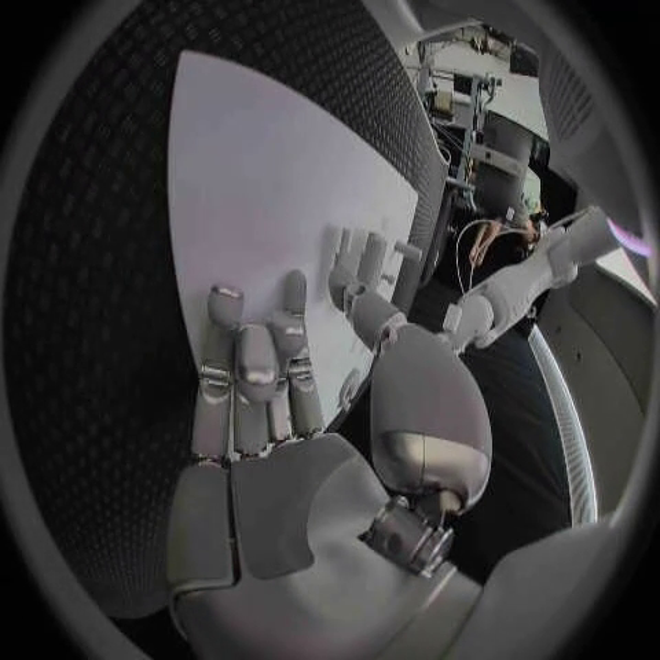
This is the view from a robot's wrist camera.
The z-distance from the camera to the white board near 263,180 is 84 millimeters.
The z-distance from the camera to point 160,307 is 68 millimeters.
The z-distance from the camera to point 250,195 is 83 millimeters.
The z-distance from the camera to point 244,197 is 81 millimeters.
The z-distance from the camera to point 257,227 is 94 millimeters.
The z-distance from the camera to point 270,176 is 86 millimeters.
